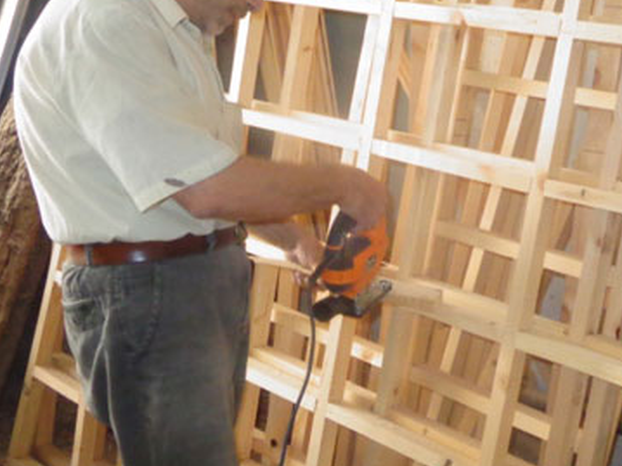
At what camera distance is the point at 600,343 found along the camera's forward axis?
5.24 ft

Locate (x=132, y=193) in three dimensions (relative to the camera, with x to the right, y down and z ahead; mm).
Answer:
(-325, -78, 1416)

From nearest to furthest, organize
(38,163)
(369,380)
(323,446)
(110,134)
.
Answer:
(110,134) → (38,163) → (323,446) → (369,380)

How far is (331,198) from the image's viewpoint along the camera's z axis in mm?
1580

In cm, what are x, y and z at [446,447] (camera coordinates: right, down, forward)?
(34, 54, 179)

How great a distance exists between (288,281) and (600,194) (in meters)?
1.28

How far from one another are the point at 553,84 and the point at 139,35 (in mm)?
863

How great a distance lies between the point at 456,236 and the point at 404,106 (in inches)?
30.5

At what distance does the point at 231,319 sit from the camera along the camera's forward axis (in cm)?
182

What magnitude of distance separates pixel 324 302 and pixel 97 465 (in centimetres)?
143

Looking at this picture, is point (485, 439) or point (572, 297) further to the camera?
point (572, 297)

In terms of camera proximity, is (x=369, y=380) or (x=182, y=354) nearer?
(x=182, y=354)

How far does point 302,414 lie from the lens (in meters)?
2.46

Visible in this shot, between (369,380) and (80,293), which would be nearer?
(80,293)

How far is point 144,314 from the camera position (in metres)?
1.65

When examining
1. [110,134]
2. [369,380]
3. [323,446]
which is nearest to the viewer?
[110,134]

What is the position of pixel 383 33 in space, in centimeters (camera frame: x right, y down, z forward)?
(19, -50, 176)

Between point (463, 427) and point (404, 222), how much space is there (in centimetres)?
75

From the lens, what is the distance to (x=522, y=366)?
1.62 m

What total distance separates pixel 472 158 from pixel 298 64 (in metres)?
0.71

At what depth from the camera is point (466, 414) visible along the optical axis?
2216 mm

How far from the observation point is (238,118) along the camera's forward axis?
1848mm

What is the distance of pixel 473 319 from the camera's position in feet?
5.49
